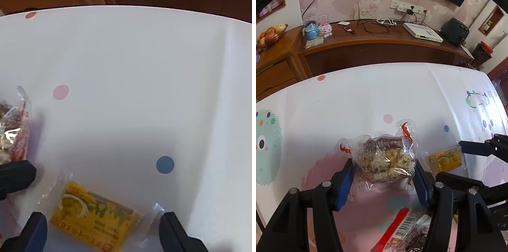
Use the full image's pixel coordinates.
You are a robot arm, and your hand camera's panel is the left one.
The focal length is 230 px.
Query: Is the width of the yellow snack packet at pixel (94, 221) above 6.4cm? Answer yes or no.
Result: No.
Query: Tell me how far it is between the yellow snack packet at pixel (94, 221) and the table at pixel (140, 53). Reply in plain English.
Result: approx 11.5cm
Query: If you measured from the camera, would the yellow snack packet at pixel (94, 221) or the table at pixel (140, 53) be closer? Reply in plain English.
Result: The yellow snack packet is in front.
